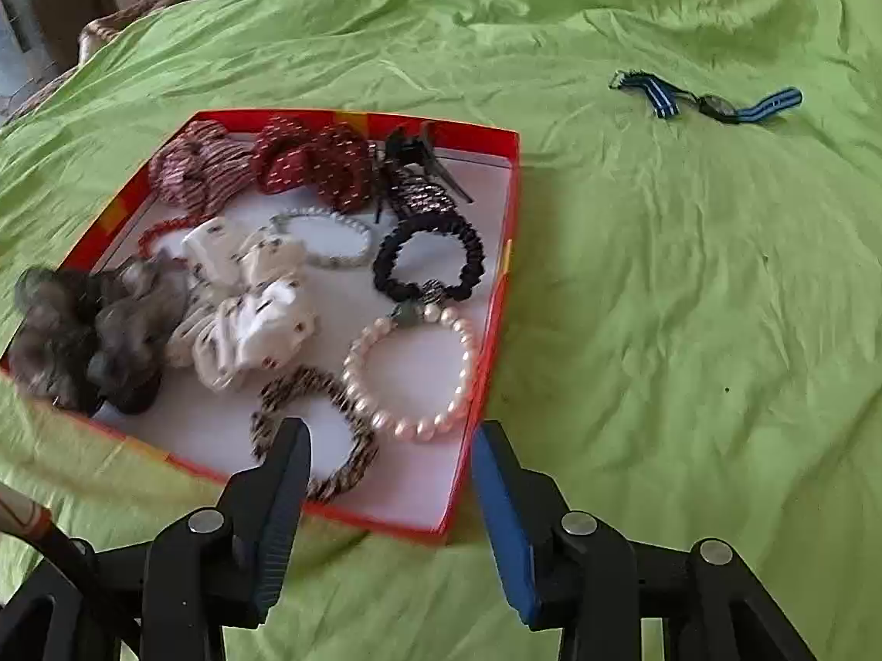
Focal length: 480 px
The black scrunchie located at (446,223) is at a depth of 9.8 inches.
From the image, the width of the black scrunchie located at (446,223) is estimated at 2.2 inches.
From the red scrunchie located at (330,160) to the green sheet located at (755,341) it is 11.0 inches.
